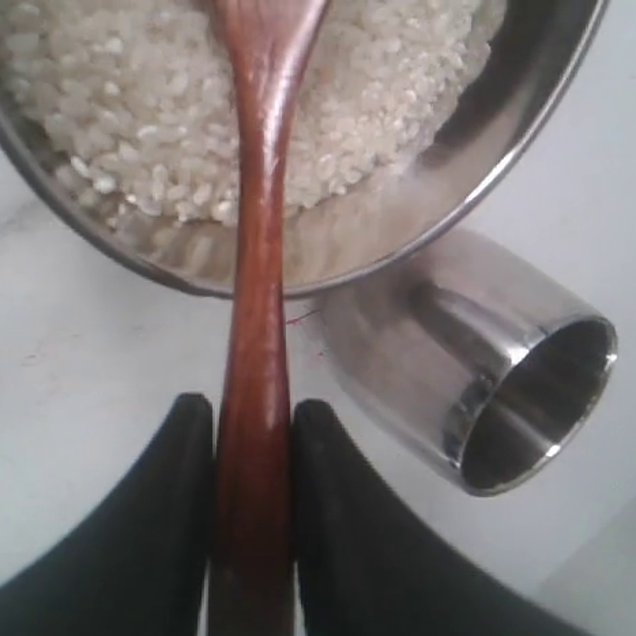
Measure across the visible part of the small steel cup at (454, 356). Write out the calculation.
Physical size ≈ 6.8 cm
Edges: (393, 433), (529, 264)
Apparent size = √((529 − 393)² + (433 − 264)²) = 217 px
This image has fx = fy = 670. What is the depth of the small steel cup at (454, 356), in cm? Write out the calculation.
Distance = focal length × physical size ÷ apparent size = 670 × 6.8 ÷ 217 = 21.0 cm
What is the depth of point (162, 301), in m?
0.21
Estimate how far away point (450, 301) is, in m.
0.21
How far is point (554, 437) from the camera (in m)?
0.22
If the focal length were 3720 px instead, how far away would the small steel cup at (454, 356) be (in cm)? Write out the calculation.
Distance = focal length × physical size ÷ apparent size = 3720 × 6.8 ÷ 217 = 116.6 cm
